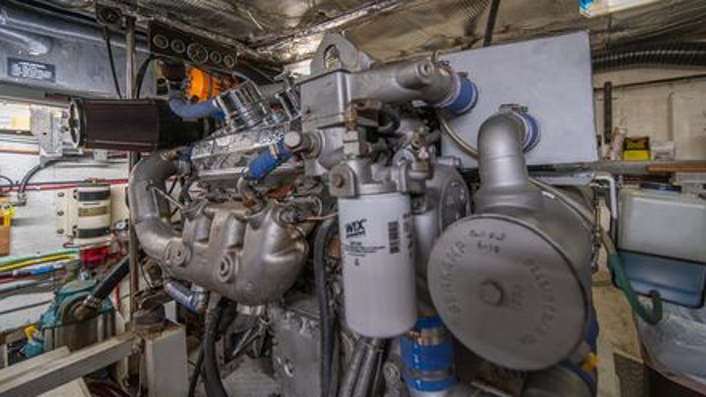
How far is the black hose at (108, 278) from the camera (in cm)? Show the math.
Endpoints: (128, 256), (91, 298)
True size ≈ 27.3 cm
Apparent size = sqrt((128 - 91)^2 + (298 - 256)^2) = 56 px
Focal length ≈ 300 px
Depth = focal length * true size / apparent size = 300 * 27.3 / 56 = 146.2 cm
